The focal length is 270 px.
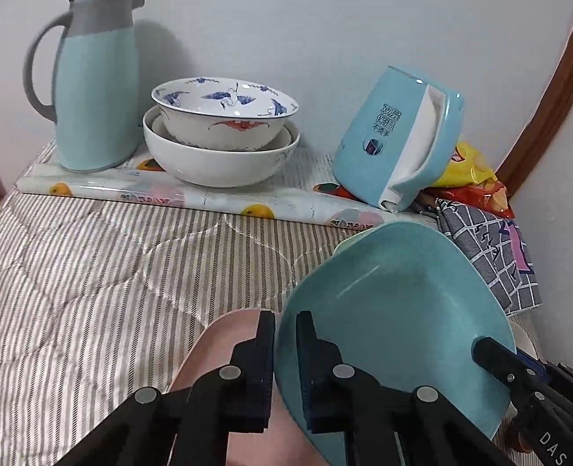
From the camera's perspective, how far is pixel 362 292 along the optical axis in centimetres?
14.7

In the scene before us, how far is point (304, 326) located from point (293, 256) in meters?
0.19

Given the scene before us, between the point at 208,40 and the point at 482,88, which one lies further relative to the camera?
the point at 482,88

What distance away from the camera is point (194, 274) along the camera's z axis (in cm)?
24.4

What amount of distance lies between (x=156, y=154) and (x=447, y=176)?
450 mm

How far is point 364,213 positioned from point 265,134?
0.513 ft

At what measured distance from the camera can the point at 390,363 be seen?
5.22 inches

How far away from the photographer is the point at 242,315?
7.87 inches

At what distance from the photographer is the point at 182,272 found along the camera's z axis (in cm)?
24.0

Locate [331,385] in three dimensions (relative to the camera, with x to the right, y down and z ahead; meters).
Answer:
(0.014, 0.046, 0.072)

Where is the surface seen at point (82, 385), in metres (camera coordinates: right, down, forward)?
(-0.160, 0.116, 0.142)

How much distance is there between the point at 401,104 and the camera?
29.8 cm

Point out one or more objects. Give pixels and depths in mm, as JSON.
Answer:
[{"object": "blue square plate", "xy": [399, 319], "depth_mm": 147}, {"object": "pink plate", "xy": [259, 452], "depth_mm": 150}]

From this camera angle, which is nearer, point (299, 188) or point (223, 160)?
point (223, 160)

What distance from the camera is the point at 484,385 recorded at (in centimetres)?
11.8

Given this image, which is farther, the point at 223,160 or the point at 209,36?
the point at 209,36

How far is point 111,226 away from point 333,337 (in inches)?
9.86

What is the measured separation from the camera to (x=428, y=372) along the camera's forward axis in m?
0.13
